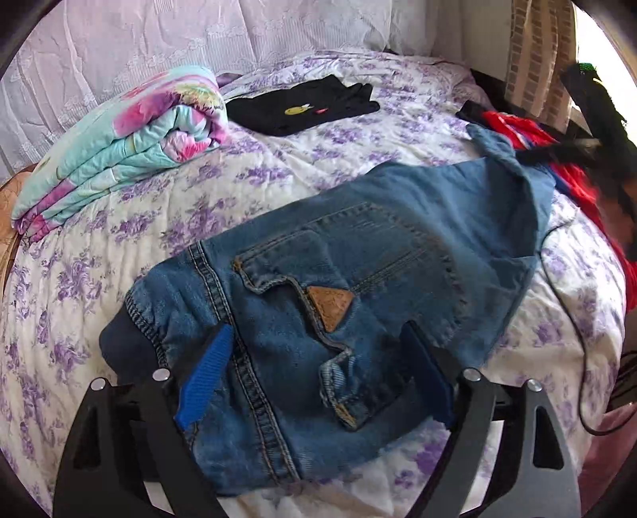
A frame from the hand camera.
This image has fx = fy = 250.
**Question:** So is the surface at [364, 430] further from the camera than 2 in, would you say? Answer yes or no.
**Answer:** Yes

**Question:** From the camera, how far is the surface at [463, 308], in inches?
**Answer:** Roughly 4.9 in

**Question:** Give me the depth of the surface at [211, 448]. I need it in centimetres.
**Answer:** Roughly 7.8 cm

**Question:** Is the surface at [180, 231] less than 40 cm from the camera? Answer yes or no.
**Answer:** Yes

